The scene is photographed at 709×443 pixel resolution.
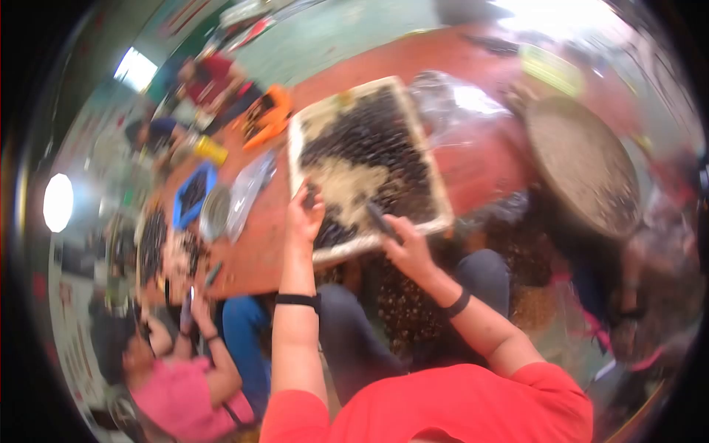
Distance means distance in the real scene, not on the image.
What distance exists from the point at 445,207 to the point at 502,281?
0.243 meters

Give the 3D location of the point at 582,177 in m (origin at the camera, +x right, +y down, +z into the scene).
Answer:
(0.634, -0.138, 0.441)

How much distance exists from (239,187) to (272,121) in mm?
332

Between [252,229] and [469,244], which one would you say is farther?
[469,244]

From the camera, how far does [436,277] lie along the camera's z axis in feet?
1.268

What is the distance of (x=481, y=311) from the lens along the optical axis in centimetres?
35.1

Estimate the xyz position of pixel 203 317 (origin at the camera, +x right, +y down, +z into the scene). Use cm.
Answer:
(-61.8, 34.7, 62.4)

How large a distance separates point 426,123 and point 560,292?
0.691m

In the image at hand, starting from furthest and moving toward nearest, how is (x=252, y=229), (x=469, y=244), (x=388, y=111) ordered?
1. (x=469, y=244)
2. (x=252, y=229)
3. (x=388, y=111)

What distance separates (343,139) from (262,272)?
510mm

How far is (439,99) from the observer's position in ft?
1.969

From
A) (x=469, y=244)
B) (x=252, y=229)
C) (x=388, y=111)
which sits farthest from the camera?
(x=469, y=244)

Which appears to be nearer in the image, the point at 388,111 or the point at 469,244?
the point at 388,111

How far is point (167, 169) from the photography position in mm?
1157

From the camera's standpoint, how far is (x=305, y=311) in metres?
0.381

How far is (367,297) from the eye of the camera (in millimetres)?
1015

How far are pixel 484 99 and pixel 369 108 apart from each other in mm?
382

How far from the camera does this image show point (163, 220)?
99.0 cm

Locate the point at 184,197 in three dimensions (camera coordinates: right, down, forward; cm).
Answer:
(-99.4, -14.1, 91.8)

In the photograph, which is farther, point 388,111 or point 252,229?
point 252,229

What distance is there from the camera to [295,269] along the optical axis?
422 mm

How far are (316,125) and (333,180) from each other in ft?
0.835

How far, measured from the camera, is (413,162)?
0.617 m
